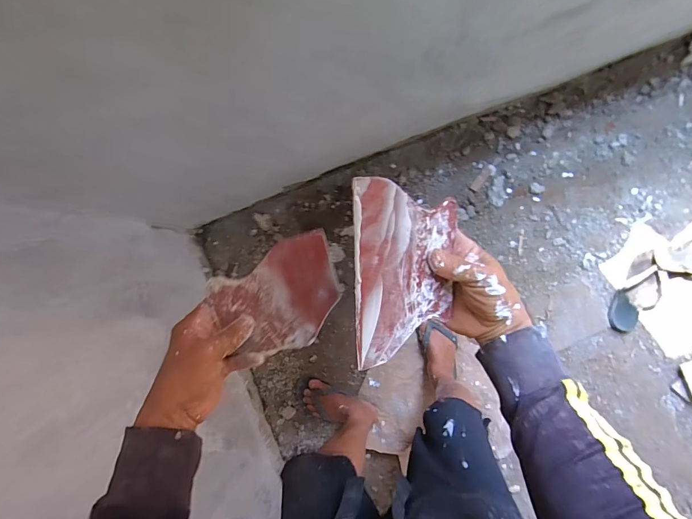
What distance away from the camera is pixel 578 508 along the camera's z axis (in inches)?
11.46

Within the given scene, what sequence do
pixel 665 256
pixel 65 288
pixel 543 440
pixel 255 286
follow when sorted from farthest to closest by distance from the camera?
pixel 665 256 > pixel 65 288 > pixel 255 286 > pixel 543 440

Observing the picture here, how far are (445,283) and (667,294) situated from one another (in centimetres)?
108.2

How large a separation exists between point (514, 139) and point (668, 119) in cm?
42.7

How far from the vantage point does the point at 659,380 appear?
110.9 cm

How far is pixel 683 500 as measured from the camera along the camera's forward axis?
1113 mm

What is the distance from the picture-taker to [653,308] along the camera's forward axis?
1.086m

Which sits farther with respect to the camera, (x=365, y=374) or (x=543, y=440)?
(x=365, y=374)

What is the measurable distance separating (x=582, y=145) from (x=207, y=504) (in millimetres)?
1385

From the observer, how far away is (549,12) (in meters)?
0.613

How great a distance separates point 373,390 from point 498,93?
95.4cm

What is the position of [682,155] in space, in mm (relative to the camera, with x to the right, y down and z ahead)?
(982, -304, 1072)

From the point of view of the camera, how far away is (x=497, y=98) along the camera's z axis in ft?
3.190

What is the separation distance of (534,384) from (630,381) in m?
1.051

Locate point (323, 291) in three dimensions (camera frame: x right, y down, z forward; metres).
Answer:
(-0.026, 0.036, 0.394)

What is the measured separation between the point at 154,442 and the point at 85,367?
0.399 meters

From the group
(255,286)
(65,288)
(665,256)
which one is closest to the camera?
(255,286)

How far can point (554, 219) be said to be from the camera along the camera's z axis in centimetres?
109.8

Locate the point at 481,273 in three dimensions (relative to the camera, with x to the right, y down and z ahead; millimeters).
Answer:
(134, 14, 357)

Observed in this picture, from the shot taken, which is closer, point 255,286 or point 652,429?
point 255,286

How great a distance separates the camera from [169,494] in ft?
1.007

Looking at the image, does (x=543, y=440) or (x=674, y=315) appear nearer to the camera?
(x=543, y=440)

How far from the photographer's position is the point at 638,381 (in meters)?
1.106
